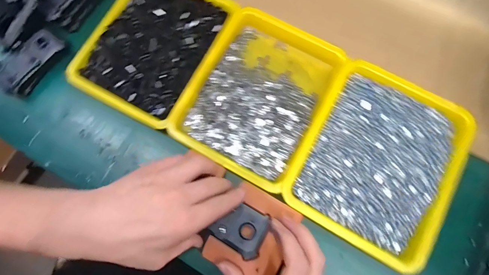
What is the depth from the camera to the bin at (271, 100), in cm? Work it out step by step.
Edge pixels: (299, 29), (223, 166)
Actual size across the view ≈ 21.6 cm
Size in the image = √((299 - 223)² + (166 - 29)²) = 157 px
Focal length ≈ 290 px
Distance = focal length · actual size / size in the image = 290 · 21.6 / 157 = 39.9 cm
